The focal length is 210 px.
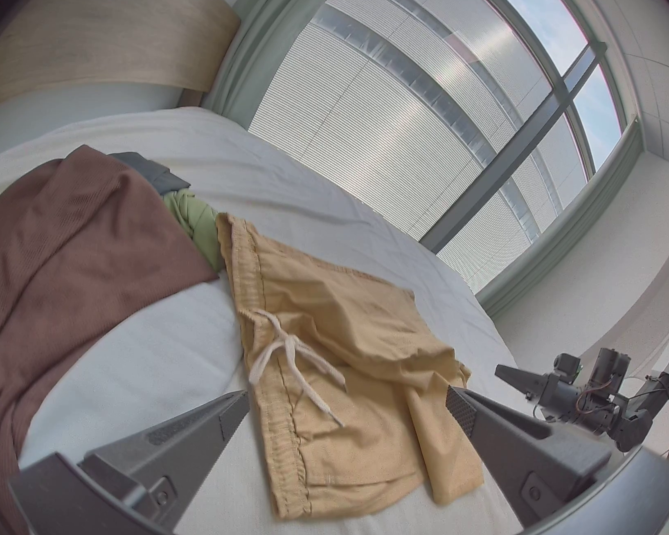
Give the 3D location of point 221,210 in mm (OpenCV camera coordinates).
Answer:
(-189, -98, 328)

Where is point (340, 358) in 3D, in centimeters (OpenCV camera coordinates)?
(0.7, 10.3, 22.6)

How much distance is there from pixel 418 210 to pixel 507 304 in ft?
3.795

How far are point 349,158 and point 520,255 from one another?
1447 mm

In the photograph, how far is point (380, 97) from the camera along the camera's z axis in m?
0.877

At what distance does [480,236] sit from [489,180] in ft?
1.269

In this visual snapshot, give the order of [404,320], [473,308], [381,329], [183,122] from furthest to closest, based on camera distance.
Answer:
[473,308] → [183,122] → [404,320] → [381,329]

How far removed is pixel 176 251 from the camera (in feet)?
0.600

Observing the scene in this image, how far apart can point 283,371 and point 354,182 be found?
1.127m

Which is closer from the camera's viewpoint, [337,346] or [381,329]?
[337,346]

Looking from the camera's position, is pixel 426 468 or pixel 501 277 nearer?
pixel 426 468

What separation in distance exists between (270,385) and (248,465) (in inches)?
2.77

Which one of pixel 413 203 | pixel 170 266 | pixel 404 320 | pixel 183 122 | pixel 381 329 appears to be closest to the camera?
pixel 170 266

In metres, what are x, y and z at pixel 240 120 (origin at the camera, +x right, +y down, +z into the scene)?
(-0.447, -0.706, 0.860)

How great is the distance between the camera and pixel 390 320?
352 millimetres

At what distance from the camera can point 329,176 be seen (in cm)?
111.2

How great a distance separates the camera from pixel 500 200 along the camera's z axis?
1.125 m

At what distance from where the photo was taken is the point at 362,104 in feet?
2.948

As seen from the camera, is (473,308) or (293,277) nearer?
(293,277)

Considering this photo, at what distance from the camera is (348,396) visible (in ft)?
0.673

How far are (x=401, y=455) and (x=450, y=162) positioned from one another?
1.373 metres

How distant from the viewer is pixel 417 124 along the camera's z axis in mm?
960

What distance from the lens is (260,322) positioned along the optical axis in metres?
0.181
